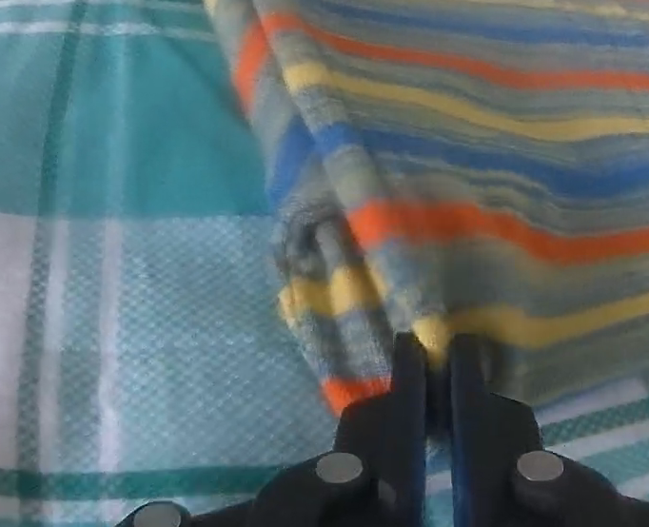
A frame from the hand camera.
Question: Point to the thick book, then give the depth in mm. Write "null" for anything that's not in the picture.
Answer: null

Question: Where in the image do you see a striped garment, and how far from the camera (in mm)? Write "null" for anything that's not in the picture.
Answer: (x=534, y=132), 197 mm

